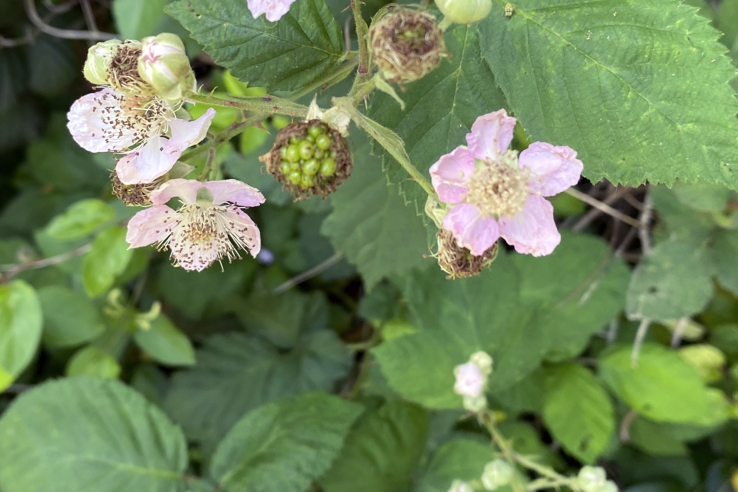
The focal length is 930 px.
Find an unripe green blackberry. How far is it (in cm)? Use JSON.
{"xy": [309, 159], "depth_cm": 14.0}
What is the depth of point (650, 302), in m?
0.241
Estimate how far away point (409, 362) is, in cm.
24.0
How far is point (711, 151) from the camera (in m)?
0.149
